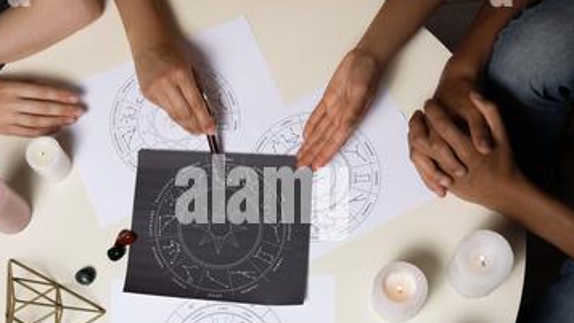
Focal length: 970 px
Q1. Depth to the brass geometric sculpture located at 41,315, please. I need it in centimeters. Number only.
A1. 118

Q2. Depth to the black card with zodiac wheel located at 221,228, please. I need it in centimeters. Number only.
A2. 120

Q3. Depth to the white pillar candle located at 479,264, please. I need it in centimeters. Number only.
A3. 112

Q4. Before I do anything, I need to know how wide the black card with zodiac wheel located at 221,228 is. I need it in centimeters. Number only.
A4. 22

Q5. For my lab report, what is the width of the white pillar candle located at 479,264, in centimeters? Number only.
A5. 7

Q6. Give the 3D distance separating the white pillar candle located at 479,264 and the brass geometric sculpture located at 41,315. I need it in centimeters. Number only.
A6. 53

